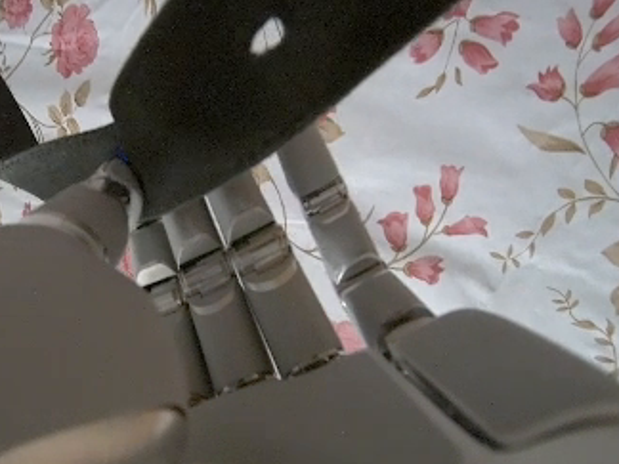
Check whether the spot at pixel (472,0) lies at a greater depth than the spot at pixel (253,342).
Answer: Yes.
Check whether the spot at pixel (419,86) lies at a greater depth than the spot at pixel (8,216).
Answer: No.
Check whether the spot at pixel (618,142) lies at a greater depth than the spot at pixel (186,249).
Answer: Yes.
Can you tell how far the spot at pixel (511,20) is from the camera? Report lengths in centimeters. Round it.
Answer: Around 32 centimetres.
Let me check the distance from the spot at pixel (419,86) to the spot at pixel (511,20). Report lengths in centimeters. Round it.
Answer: Around 6 centimetres.
